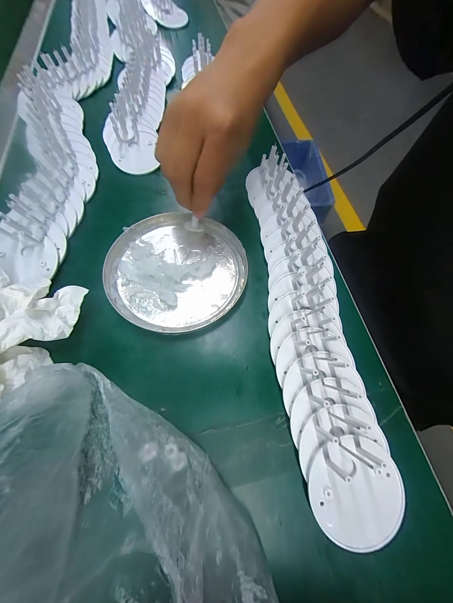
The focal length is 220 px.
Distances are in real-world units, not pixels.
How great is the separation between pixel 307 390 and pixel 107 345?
0.160 m

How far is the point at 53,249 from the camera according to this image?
0.677ft

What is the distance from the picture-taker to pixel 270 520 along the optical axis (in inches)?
5.66

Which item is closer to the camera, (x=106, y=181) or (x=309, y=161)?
(x=106, y=181)

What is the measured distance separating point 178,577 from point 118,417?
8.3 cm

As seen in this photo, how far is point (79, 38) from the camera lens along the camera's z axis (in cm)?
31.7

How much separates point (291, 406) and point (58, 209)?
277 millimetres

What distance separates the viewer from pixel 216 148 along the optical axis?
16.0cm

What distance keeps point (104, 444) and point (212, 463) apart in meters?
0.074

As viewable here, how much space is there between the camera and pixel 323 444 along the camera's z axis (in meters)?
0.151

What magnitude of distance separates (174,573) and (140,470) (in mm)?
51

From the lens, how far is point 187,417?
6.46 inches

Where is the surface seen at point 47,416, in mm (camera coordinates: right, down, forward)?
(-93, 60, 117)

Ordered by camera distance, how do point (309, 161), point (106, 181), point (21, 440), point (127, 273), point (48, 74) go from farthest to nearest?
point (309, 161)
point (48, 74)
point (106, 181)
point (127, 273)
point (21, 440)

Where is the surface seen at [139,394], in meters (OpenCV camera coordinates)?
(-0.065, 0.070, 0.169)

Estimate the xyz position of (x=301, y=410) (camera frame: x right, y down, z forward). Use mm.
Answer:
(54, 79, 163)

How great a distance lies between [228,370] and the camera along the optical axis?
18.8cm

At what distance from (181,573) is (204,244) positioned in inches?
9.06

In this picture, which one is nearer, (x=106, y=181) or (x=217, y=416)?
(x=217, y=416)

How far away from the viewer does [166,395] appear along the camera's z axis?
17.2 centimetres

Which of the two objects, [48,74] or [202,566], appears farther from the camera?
[48,74]

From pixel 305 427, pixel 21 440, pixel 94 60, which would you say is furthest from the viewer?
pixel 94 60

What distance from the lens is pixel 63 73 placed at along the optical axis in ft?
1.016
